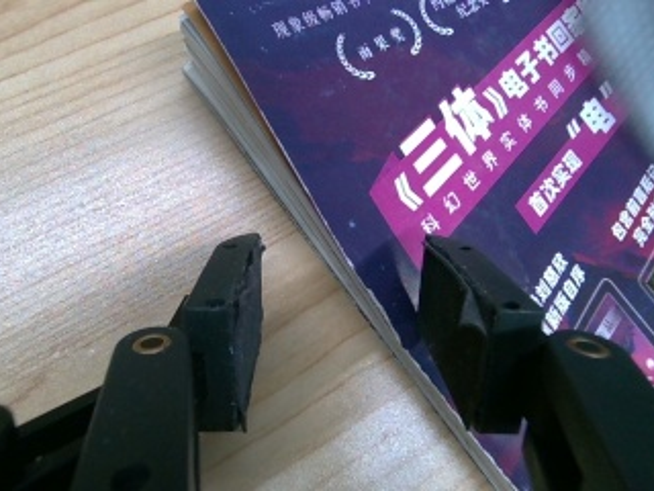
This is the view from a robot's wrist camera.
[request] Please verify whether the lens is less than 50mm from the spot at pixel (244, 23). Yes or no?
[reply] No.
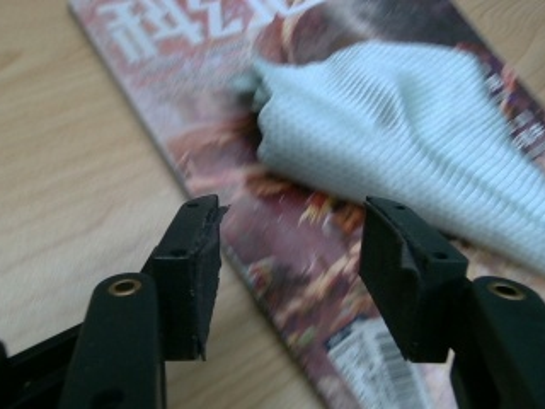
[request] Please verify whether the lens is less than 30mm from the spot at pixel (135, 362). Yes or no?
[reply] No.
